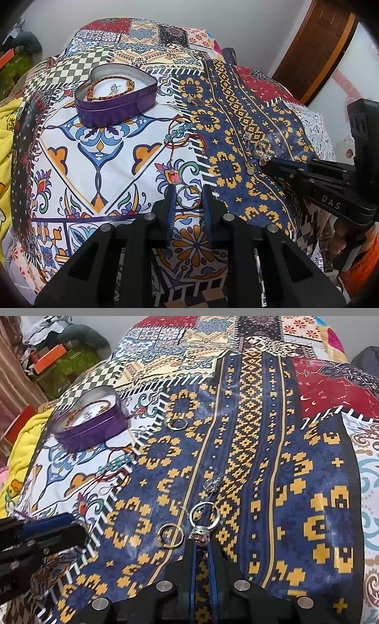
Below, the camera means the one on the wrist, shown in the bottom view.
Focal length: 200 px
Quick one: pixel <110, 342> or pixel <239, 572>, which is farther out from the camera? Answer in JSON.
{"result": "pixel <110, 342>"}
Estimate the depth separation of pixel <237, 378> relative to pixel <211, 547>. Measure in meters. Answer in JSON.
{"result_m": 0.112}
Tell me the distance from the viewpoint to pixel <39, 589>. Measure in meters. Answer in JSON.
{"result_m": 0.105}
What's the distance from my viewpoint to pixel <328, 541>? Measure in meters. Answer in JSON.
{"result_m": 0.071}
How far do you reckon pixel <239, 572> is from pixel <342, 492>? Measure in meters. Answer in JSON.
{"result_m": 0.063}
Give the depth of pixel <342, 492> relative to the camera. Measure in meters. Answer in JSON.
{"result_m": 0.078}
